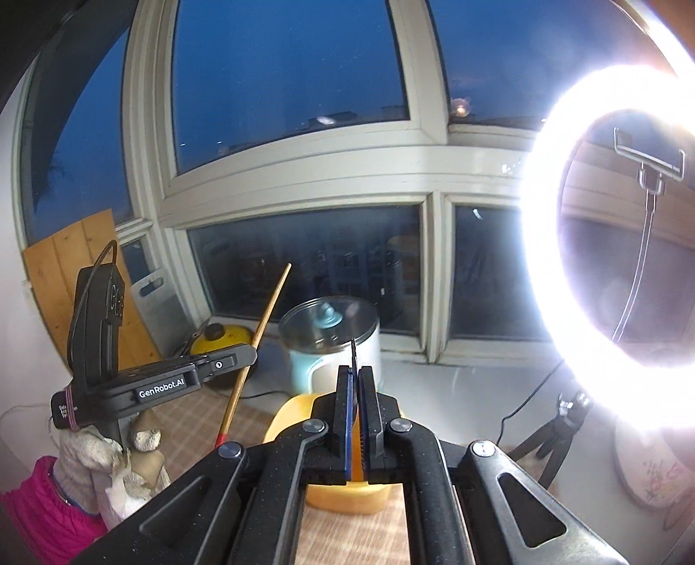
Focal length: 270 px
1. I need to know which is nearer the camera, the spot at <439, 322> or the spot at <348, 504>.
spot at <348, 504>
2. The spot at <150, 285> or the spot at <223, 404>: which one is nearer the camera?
spot at <223, 404>
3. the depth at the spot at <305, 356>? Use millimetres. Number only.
378
